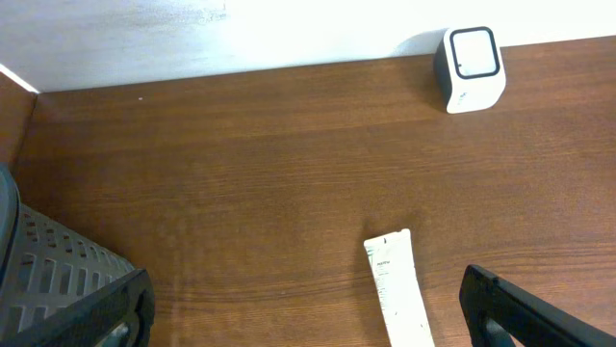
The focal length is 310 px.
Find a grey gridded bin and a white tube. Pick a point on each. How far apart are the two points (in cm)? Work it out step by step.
Grey gridded bin: pixel (59, 266), depth ≈ 28.1 cm
White tube: pixel (388, 247), depth ≈ 44.4 cm
Gap in the image plane ≈ 34.0 cm
Depth gap = 44.4 − 28.1 = 16.3 cm
Total distance = √(gap in the image plane² + depth gap²) = √(34.0² + 16.3²) = 37.7 cm
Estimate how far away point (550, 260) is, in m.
0.448
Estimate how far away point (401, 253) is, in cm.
43.8
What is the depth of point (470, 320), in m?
0.091
